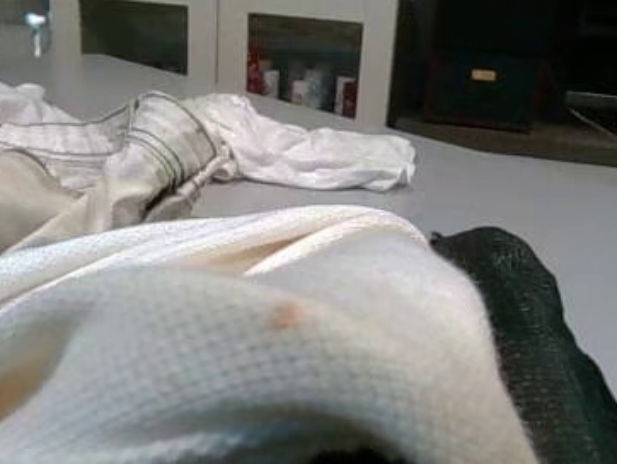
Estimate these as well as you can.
* **camera-to-spot at (166,434) distance:** 6.0 centimetres.
* **closest between the spot at (99,447) and the spot at (174,232):** The spot at (99,447).
* **nearer of the spot at (270,130) and the spot at (358,106):** The spot at (270,130).
* **range to the spot at (409,159):** 76.8 centimetres.
* **depth to the spot at (261,270):** 8.9 centimetres.
